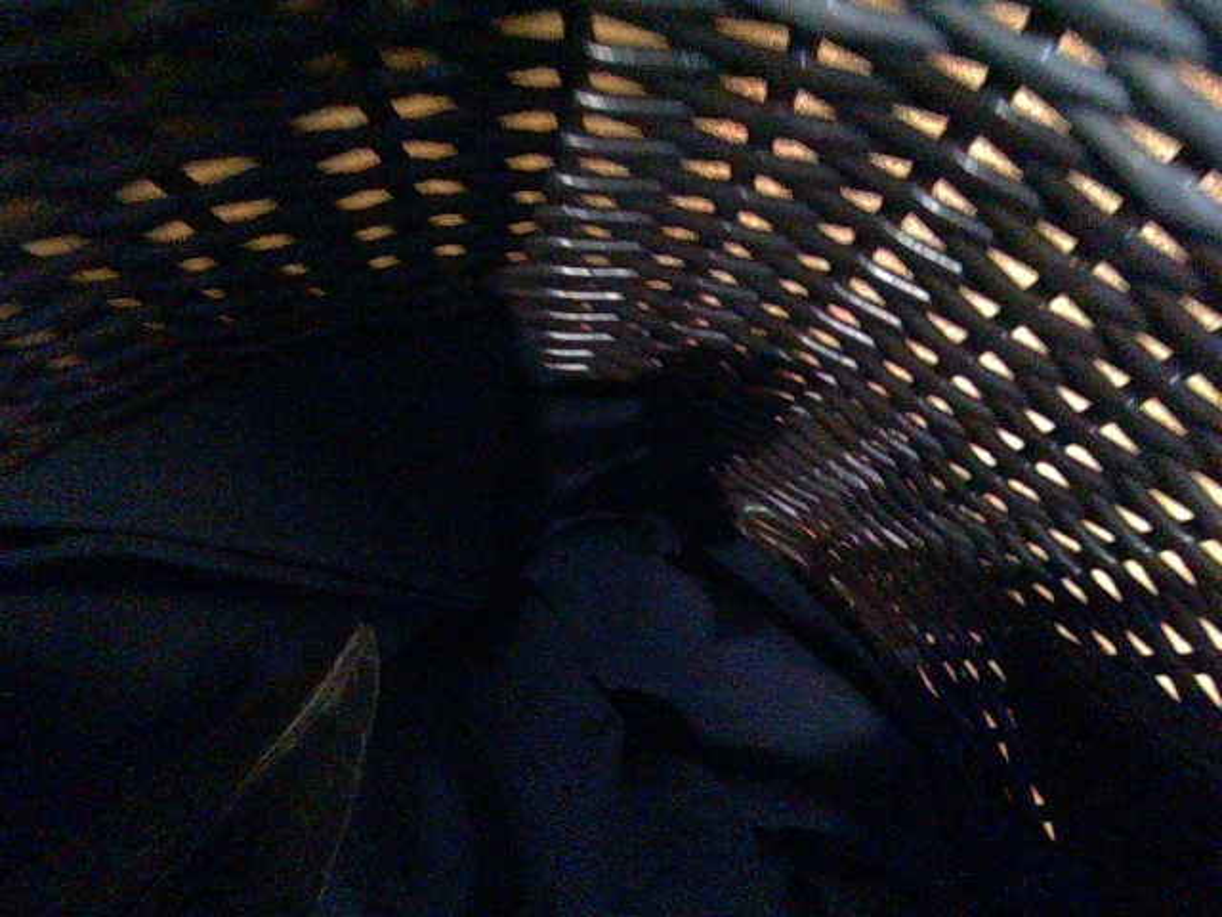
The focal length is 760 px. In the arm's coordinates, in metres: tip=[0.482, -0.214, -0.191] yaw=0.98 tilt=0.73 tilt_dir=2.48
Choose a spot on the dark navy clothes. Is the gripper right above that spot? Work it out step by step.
Dark navy clothes: at (631, 650)
Going straight down, the gripper lands at: (619, 631)
Gap right in the image ≈ 0.003 m
Gap up in the image ≈ -0.004 m
Image right, in the arm's axes = (cos(yaw), sin(yaw)) = (cos(0.98), sin(0.98)) = (0.557, 0.830)
Image up, in the arm's axes = (-sin(yaw), cos(yaw)) = (-0.830, 0.557)
Move = gap right × image right + gap up × image up = 0.003 × (0.557, 0.830) + (-0.004) × (-0.830, 0.557) = (0.005, 0.000) m
New position = tip + move = (0.482, -0.214) + (0.005, 0.000) = (0.487, -0.214) m
Length of the move = √(0.005² + 0.000²) = 0.005 m
Lined up (within 0.02 m)? 0.005 < 0.02, so yes
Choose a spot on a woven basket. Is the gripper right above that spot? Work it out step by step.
Woven basket: at (858, 249)
Going straight down, the gripper lands at: (619, 631)
Gap right in the image ≈ 0.035 m
Gap up in the image ≈ 0.066 m
Image right, in the arm's axes = (cos(yaw), sin(yaw)) = (cos(0.98), sin(0.98)) = (0.557, 0.830)
Image up, in the arm's axes = (-sin(yaw), cos(yaw)) = (-0.830, 0.557)
Move = gap right × image right + gap up × image up = 0.035 × (0.557, 0.830) + 0.066 × (-0.830, 0.557) = (-0.035, 0.066) m
New position = tip + move = (0.482, -0.214) + (-0.035, 0.066) = (0.447, -0.148) m
Length of the move = √((-0.035)² + 0.066²) = 0.075 m
Lined up (within 0.02 m)? 0.075 ≥ 0.02, so no
